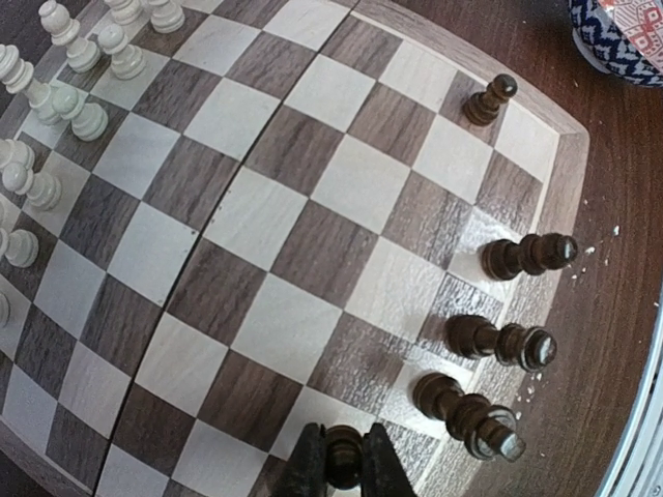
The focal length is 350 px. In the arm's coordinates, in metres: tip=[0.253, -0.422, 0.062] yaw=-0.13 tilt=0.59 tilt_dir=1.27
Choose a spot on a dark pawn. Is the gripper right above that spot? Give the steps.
Dark pawn: pixel (482, 108)
Going straight down, the gripper lands at: (336, 414)
Offset right in the picture ≈ 0.060 m
Offset up in the picture ≈ 0.122 m
Picture right, in the arm's axes = (cos(yaw), sin(yaw)) = (cos(-0.13), sin(-0.13)) = (0.992, -0.130)
Picture up, in the arm's axes = (-sin(yaw), cos(yaw)) = (0.130, 0.992)
Move = offset right × picture right + offset up × picture up = 0.060 × (0.992, -0.130) + 0.122 × (0.130, 0.992) = (0.075, 0.113) m
New position = tip + move = (0.253, -0.422) + (0.075, 0.113) = (0.328, -0.309) m
Distance to move = √(0.075² + 0.113²) = 0.136 m
Lined up (within 0.02 m)? 0.136 ≥ 0.02, so no
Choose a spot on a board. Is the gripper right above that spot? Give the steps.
Board: pixel (256, 263)
Going straight down, the gripper lands at: (336, 414)
Offset right in the picture ≈ -0.029 m
Offset up in the picture ≈ 0.055 m
Picture right, in the arm's axes = (cos(yaw), sin(yaw)) = (cos(-0.13), sin(-0.13)) = (0.992, -0.130)
Picture up, in the arm's axes = (-sin(yaw), cos(yaw)) = (0.130, 0.992)
Move = offset right × picture right + offset up × picture up = -0.029 × (0.992, -0.130) + 0.055 × (0.130, 0.992) = (-0.022, 0.058) m
New position = tip + move = (0.253, -0.422) + (-0.022, 0.058) = (0.231, -0.364) m
Distance to move = √((-0.022)² + 0.058²) = 0.062 m
Lined up (within 0.02 m)? 0.062 ≥ 0.02, so no
